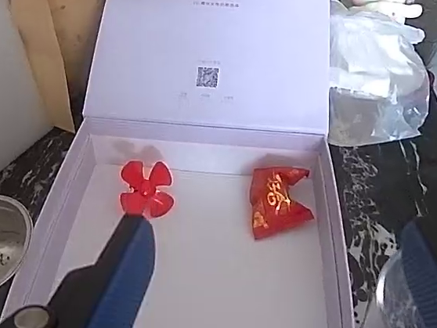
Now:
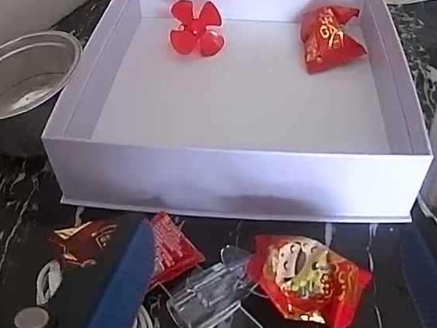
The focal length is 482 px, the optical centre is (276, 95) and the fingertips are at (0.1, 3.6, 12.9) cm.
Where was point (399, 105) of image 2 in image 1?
[336, 293]
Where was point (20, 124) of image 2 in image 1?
out of view
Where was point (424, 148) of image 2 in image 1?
out of view
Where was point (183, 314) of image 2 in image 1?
out of view
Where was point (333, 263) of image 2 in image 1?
out of view
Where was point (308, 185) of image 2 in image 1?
out of view
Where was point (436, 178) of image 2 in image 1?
out of view
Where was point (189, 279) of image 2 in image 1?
out of view
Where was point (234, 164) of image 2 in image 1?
out of view
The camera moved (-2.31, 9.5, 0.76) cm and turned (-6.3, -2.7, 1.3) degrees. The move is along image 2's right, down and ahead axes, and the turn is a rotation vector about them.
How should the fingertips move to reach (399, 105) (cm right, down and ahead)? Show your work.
Same point in image 1: (336, 293)
Lens distortion: too large to triangulate
Depth by eye ≈ 32.2 cm
Right of the camera ≈ 8.4 cm
Down from the camera ≈ 0.6 cm
From the fingertips = (right, down, depth) − fingertips = (8.4, 0.6, 32.2) − (0.1, 3.6, 12.9) = (8.3, -3.0, 19.3) cm
Would the fingertips close on that exact spot? no
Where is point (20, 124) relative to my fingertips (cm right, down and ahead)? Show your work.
Same point in image 1: out of view, so can't triangulate
Depth by eye ≈ 26.9 cm
Right of the camera ≈ -15.9 cm
Down from the camera ≈ 1.8 cm
From the fingertips = (right, down, depth) − fingertips = (-15.9, 1.8, 26.9) − (0.1, 3.6, 12.9) = (-16.0, -1.8, 14.0) cm
Would the fingertips close on that exact spot? no
